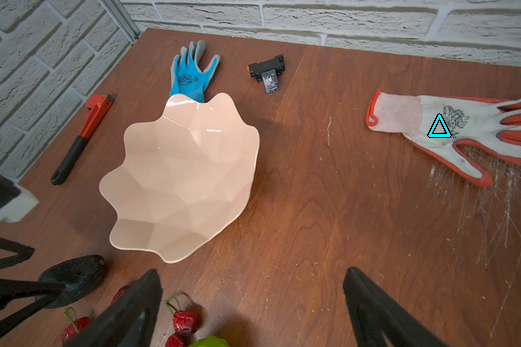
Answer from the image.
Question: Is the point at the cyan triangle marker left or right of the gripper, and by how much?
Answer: 266 mm right.

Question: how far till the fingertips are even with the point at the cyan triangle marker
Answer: About 208 mm.

